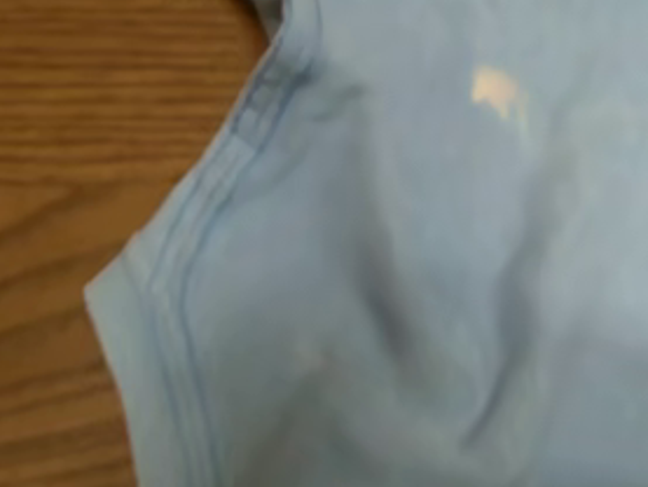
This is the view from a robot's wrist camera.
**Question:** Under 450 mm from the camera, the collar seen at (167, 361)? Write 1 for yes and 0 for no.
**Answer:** 1

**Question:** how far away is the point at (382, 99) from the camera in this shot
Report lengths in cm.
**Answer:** That's 22.1 cm.

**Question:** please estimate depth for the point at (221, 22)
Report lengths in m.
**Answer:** Estimated at 0.229 m.

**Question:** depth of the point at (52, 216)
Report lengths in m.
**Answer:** The camera is 0.211 m from the point at (52, 216).

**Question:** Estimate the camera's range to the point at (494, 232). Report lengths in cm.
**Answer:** It's 21.0 cm away.

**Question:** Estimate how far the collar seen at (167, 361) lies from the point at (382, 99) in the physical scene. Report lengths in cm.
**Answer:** Around 9.4 cm, point to point.

